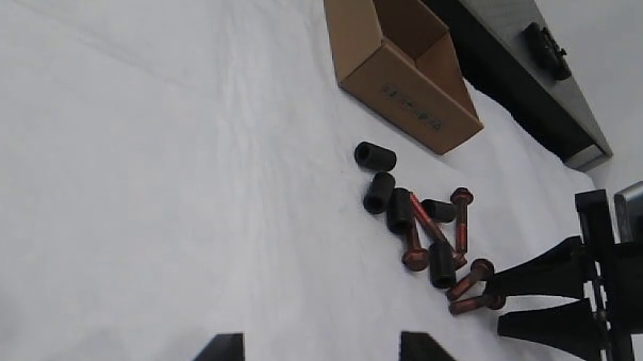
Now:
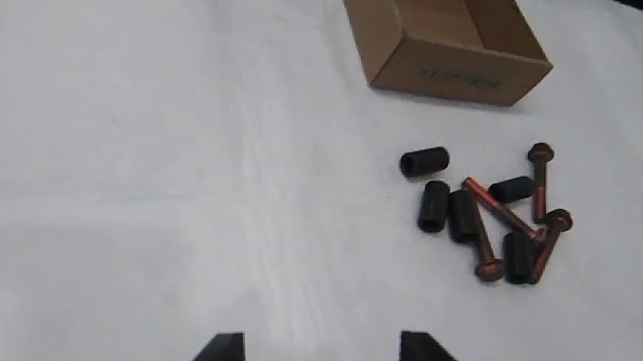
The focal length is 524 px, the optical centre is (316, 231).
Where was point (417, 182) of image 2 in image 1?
[366, 172]
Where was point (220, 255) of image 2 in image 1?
[191, 142]
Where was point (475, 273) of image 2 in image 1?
[402, 261]
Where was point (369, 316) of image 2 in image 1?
[314, 254]
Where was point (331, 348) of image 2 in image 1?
[278, 264]
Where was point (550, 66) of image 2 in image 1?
[480, 126]
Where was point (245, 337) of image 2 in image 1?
[201, 219]
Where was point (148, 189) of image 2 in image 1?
[134, 58]
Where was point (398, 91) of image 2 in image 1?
[360, 100]
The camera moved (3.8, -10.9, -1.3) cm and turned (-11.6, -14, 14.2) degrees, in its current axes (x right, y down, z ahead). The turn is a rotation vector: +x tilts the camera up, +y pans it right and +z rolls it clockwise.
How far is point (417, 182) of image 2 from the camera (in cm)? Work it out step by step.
In image 1: (366, 172)
Lens distortion: small
With the camera's turn undone = (366, 172) rotated by (11.6, 14, -14.2) degrees = (474, 26)
Parallax in y = 26 - 182 = -156 px
Pixels from centre = 26 - 231 = -205 px
Depth = (focal length * move down - pixels from centre * move ahead) / parallax = (524 * (-10.9) - (-205) * (-1.3)) / (-156) = (-5711.6 - 266.5) / (-156) = -5978.1 / (-156) = 38.3 cm
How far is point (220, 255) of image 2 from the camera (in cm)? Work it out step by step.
In image 1: (191, 142)
Lens distortion: small
With the camera's turn undone = (191, 142) rotated by (11.6, 14, -14.2) degrees = (286, 52)
Parallax in y = 52 - 255 = -203 px
Pixels from centre = 52 - 231 = -179 px
Depth = (focal length * move down - pixels from centre * move ahead) / parallax = (524 * (-10.9) - (-179) * (-1.3)) / (-203) = (-5711.6 - 232.7) / (-203) = -5944.3 / (-203) = 29.3 cm
